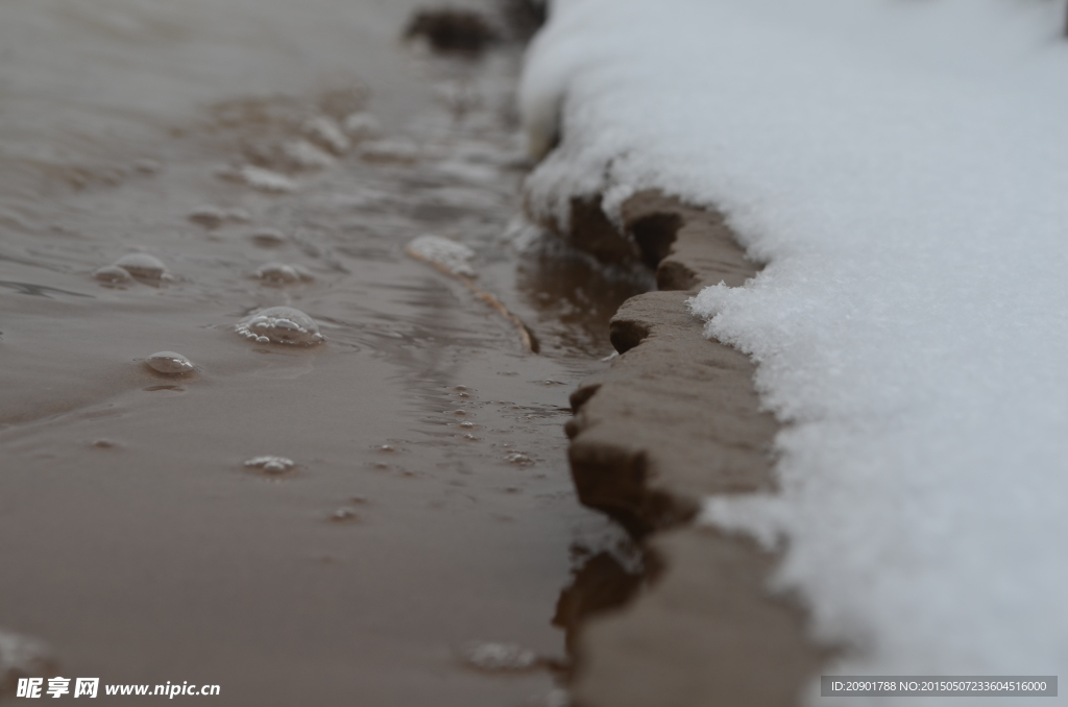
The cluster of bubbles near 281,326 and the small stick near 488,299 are 10.1 cm apart.
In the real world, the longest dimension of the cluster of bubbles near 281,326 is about 3.1 cm.
